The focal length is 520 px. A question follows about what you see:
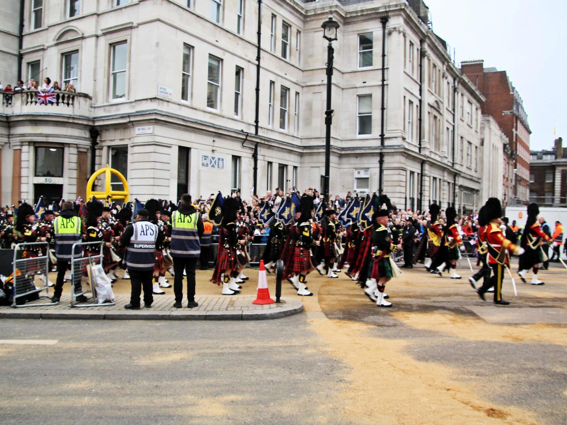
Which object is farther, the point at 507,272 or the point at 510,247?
the point at 507,272

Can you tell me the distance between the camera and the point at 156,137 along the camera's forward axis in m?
20.5

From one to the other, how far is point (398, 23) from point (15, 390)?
30968mm

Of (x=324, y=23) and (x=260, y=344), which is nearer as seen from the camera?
(x=260, y=344)

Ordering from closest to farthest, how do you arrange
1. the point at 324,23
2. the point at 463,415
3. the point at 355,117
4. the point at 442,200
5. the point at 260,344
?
the point at 463,415, the point at 260,344, the point at 324,23, the point at 355,117, the point at 442,200

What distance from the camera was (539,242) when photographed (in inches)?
526

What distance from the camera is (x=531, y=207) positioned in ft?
43.6

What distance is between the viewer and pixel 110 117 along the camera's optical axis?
21394mm

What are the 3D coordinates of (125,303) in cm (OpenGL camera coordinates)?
(-291, -168, -949)

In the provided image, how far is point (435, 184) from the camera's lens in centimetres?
4121

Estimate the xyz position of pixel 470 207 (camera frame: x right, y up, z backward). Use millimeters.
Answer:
(19849, 575, -54585)

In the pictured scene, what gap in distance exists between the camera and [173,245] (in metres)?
9.11

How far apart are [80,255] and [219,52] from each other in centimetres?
1625

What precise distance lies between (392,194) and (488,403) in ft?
89.3

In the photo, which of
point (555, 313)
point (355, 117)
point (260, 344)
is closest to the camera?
point (260, 344)

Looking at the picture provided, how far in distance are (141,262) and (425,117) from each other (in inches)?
1254

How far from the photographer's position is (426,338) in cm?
734

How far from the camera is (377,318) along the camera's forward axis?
8757 millimetres

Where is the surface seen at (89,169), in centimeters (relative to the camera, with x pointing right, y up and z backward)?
(-836, 184, -2222)

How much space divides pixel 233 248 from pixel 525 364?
632 cm

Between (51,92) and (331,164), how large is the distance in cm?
1644

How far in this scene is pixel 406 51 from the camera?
108 ft

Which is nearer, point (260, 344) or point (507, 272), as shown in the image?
point (260, 344)
